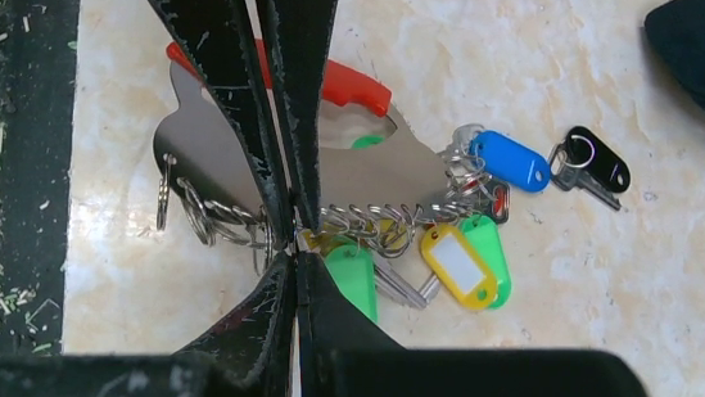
### If the picture were gradually cropped from its left side, which of the blue tag near <511, 162> or the glossy green tag near <348, 262> would survive longer?
the blue tag

### Were this image turned on its side clockwise, would the glossy green tag near <348, 262> be shown below or above the blue tag near <511, 162>?
above

### Would the yellow tag near <448, 255> have a bigger row number than the blue tag near <511, 162> in an image array where row 0 is the top?
yes

